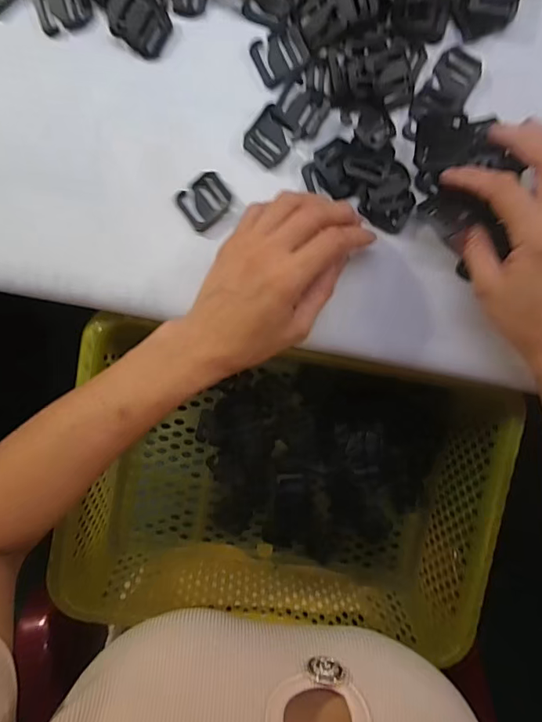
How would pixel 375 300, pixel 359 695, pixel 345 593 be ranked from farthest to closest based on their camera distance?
pixel 345 593 → pixel 375 300 → pixel 359 695

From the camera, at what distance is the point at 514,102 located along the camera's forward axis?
31.0 cm

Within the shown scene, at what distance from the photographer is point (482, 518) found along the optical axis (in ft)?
1.246

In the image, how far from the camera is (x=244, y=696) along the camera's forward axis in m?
0.220

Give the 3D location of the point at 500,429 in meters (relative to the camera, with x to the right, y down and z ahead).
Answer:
(0.190, 0.057, 0.378)

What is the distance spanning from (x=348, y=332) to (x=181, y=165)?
16.2cm

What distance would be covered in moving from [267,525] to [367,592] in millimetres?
116

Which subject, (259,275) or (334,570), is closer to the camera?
(259,275)

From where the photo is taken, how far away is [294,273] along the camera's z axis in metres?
0.263

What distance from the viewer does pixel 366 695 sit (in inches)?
8.96

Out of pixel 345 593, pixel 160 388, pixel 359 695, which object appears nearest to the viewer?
pixel 359 695

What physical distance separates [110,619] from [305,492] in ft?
0.654

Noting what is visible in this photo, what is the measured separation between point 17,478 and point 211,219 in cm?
20.4

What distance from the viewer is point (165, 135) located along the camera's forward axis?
0.307 m

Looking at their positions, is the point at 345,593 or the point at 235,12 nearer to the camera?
the point at 235,12

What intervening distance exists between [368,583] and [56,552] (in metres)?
0.293

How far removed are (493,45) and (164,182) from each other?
238mm

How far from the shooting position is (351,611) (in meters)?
0.410

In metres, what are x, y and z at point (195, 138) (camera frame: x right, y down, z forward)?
(-0.051, -0.150, 0.307)

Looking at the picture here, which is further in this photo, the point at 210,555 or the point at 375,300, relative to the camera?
the point at 210,555

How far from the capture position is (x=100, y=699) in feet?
0.696

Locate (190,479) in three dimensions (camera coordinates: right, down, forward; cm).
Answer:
(-7.8, 11.6, 44.3)

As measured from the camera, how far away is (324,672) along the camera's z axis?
0.766 feet
